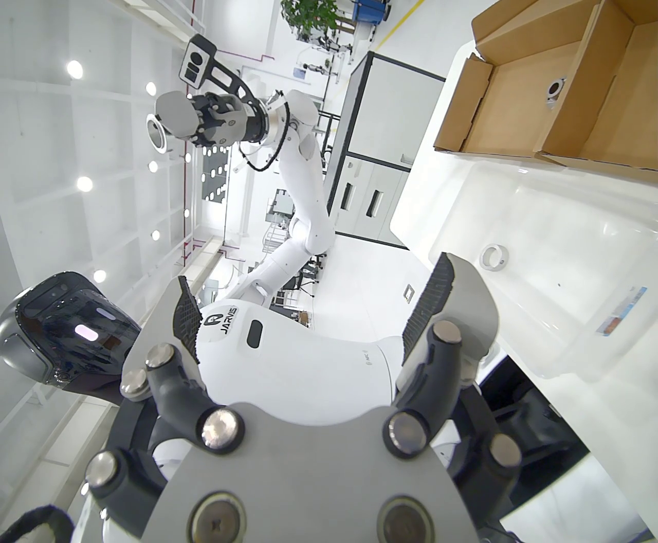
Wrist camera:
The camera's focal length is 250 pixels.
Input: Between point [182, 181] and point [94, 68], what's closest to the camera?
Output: Point [94, 68].
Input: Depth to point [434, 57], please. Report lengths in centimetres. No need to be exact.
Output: 219 centimeters.
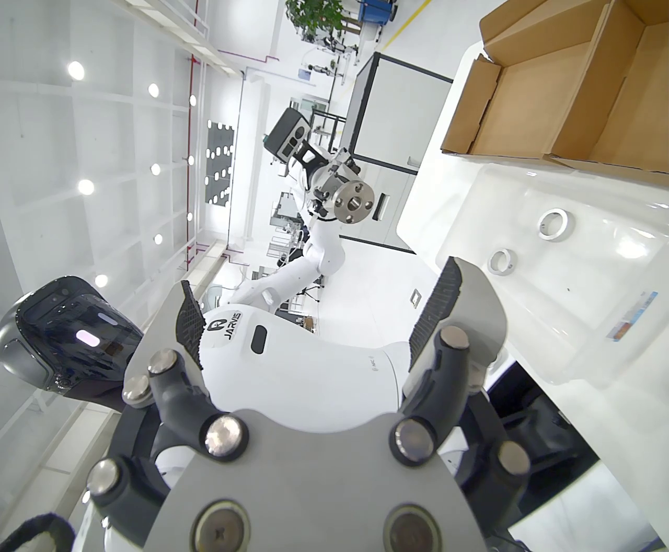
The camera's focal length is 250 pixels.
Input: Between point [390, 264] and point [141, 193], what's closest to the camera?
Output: Point [390, 264].
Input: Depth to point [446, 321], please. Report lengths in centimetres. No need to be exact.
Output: 8 centimeters.
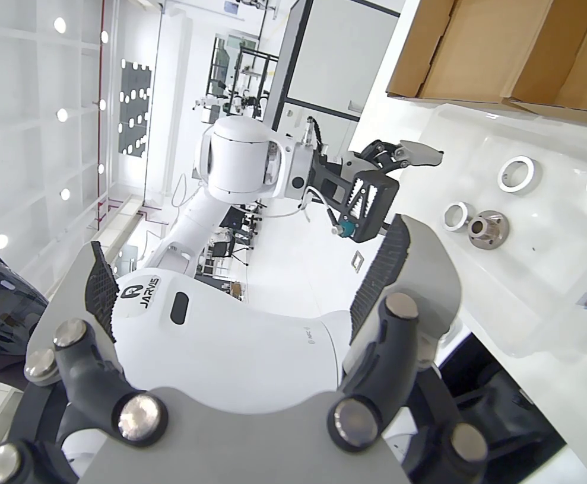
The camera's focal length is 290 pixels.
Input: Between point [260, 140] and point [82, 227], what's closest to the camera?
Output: Point [260, 140].
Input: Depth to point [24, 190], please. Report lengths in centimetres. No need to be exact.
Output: 367 centimeters.
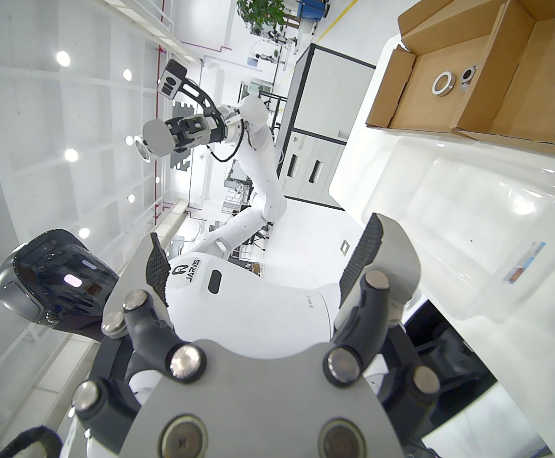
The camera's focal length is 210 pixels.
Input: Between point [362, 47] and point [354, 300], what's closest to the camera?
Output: Point [354, 300].
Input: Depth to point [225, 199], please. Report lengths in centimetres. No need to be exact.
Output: 640 centimeters.
